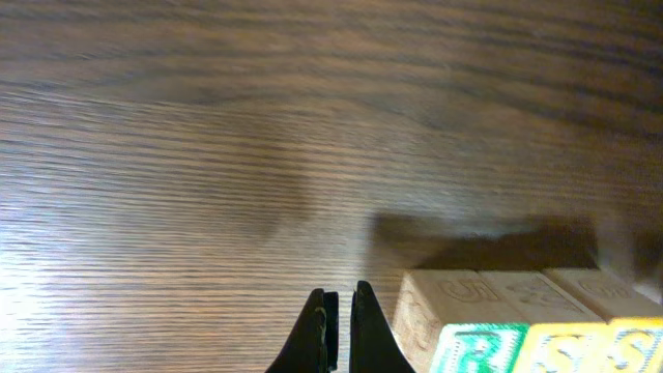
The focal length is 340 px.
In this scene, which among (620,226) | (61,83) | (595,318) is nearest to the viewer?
(61,83)

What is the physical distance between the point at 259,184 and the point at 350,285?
51 millimetres

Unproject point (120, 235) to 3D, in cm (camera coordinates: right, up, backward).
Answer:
(-6.7, -1.5, -10.5)

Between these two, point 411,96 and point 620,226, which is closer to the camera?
point 411,96

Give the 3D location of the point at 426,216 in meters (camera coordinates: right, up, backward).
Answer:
(0.034, -0.010, -0.122)

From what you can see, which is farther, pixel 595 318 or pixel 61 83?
pixel 595 318

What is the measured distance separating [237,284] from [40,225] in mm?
62

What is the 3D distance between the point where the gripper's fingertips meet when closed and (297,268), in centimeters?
2.7

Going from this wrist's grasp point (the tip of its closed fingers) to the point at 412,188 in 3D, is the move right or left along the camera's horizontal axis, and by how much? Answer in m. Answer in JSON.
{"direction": "right", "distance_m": 0.029}

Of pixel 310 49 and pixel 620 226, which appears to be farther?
pixel 620 226

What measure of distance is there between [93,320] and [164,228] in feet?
0.139

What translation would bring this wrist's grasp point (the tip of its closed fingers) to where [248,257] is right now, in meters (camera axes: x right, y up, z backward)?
(-0.028, 0.010, -0.020)

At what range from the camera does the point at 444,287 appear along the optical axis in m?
0.119

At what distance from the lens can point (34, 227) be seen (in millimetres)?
100

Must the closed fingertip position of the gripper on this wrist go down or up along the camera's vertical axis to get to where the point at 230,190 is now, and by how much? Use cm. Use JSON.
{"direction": "up", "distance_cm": 3.3}

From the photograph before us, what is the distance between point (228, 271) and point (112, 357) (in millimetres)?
53

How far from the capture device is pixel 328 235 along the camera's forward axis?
118mm

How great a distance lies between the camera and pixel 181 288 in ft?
0.376

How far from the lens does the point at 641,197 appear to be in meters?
0.137

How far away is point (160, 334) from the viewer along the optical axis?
0.389 feet

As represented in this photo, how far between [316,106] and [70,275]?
9.5 cm

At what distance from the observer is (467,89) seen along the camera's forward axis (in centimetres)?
11.0

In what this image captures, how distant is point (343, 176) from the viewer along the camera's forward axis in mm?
112

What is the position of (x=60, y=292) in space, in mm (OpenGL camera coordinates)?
(-88, -34, -108)

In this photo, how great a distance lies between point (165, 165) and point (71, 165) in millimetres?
25

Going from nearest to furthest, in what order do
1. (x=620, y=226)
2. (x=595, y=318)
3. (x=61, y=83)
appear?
(x=61, y=83)
(x=595, y=318)
(x=620, y=226)

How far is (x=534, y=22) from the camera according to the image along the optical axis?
107mm
